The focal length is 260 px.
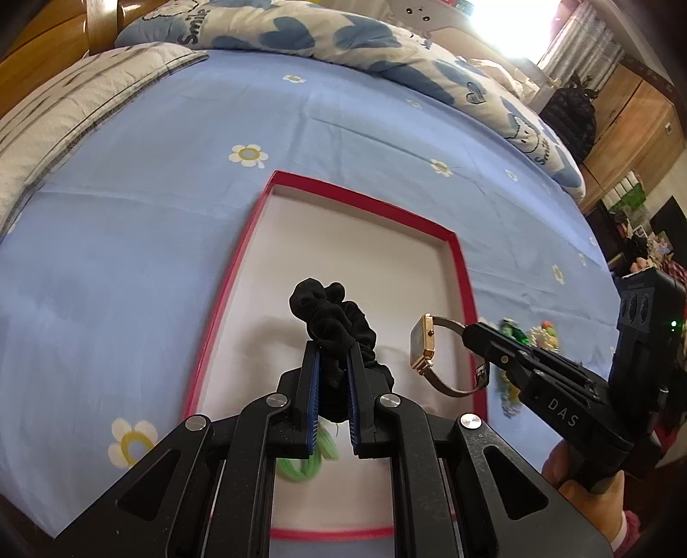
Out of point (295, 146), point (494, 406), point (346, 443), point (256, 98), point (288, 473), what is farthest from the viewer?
point (256, 98)

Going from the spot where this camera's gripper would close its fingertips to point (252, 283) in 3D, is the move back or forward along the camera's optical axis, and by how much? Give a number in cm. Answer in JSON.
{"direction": "forward", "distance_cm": 7.0}

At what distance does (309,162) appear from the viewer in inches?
11.71

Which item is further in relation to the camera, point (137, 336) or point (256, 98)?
point (256, 98)

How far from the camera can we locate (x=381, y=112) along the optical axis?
0.453 m

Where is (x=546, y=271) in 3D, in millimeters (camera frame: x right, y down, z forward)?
(405, -23, 380)

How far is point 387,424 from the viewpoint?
0.069m

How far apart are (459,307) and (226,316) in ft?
0.697

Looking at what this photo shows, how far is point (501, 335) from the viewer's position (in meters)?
0.153

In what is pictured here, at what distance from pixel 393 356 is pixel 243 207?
7.41 inches

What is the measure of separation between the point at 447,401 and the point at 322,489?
0.125 m

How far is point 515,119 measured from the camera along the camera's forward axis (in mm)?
647

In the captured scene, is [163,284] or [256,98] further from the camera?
[256,98]

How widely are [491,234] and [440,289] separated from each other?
0.604 feet

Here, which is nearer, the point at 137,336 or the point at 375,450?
the point at 375,450

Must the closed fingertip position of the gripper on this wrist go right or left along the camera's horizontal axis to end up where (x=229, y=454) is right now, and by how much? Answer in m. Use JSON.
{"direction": "left", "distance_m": 0.024}

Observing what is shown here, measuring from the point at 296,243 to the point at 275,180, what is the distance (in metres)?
0.072

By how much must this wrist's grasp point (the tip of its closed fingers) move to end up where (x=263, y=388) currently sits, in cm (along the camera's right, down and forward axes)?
(-4.5, 3.5, 3.2)

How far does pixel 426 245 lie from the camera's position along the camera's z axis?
289 millimetres

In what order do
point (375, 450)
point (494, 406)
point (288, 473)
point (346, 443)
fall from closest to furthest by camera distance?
point (375, 450) < point (288, 473) < point (346, 443) < point (494, 406)

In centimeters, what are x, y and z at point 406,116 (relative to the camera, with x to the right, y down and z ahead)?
(16.6, -37.0, 48.7)

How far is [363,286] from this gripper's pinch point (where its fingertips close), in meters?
0.110

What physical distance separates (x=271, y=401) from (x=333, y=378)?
0.039m

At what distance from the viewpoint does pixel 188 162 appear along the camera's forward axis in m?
0.243

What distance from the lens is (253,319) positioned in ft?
0.609

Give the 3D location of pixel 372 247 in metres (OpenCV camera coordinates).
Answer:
(0.040, -0.036, 0.259)

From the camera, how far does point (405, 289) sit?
0.246 m
